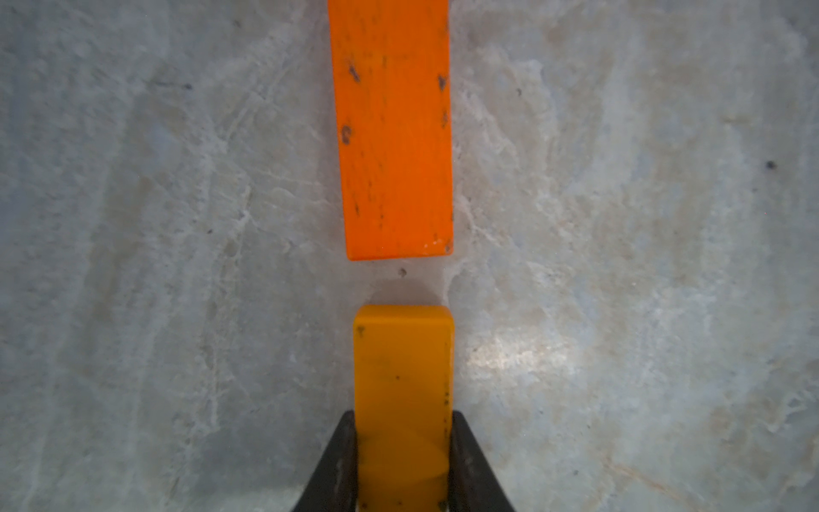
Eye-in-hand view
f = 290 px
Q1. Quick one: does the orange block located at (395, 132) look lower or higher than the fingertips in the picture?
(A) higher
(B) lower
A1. A

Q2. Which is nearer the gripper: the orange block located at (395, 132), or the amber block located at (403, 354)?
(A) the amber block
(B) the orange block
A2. A

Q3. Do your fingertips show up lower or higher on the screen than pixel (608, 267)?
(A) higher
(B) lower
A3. B

